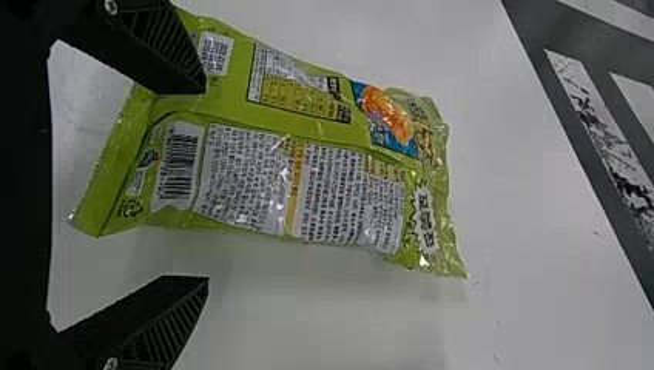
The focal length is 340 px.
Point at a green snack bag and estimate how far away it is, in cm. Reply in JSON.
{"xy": [296, 156], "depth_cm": 19.8}
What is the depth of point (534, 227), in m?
0.320
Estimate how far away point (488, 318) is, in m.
0.253
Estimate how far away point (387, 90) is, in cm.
29.3
